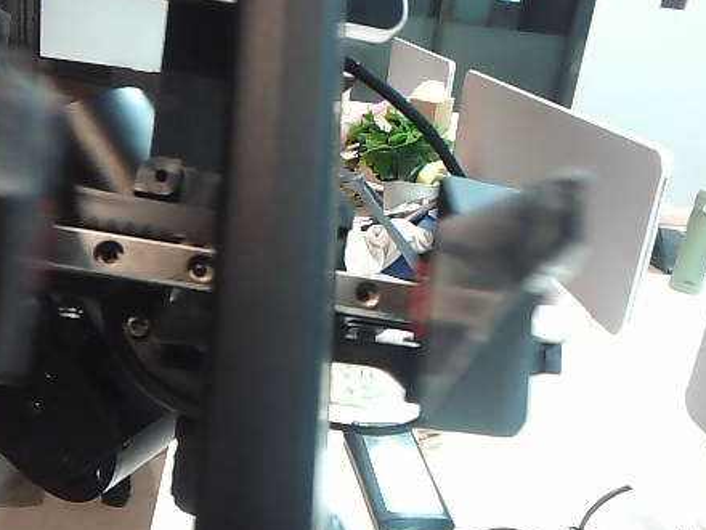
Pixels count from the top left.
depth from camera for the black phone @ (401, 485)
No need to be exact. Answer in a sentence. The black phone @ (401, 485) lies at roughly 0.80 m from the camera.
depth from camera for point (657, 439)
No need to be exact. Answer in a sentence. Point (657, 439) lies at roughly 1.01 m from the camera.
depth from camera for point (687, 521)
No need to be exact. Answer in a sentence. Point (687, 521) lies at roughly 0.80 m from the camera.
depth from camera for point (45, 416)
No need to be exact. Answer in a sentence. Point (45, 416) lies at roughly 0.26 m from the camera.
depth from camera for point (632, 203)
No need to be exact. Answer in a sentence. Point (632, 203) lies at roughly 1.24 m from the camera.
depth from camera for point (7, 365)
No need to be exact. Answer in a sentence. Point (7, 365) lies at roughly 0.14 m from the camera.
